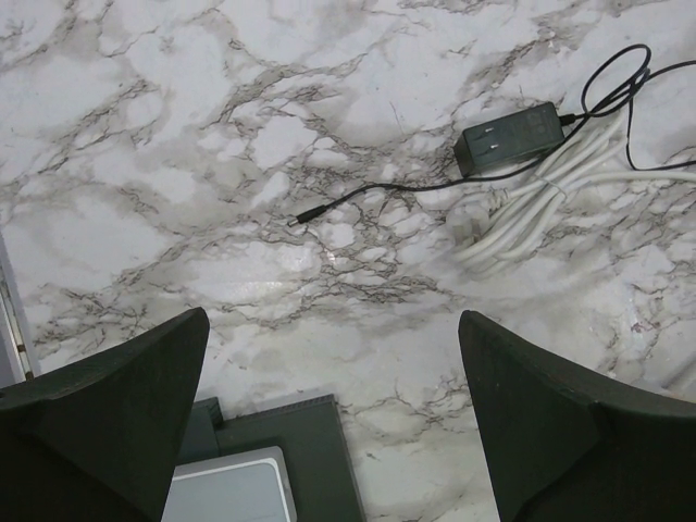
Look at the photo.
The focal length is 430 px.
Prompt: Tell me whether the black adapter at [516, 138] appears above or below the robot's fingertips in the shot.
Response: above

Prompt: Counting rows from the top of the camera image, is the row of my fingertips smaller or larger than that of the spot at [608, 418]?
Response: smaller

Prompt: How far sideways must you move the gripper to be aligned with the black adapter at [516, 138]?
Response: right: 0.133 metres

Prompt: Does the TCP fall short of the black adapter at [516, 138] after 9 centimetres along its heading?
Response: yep

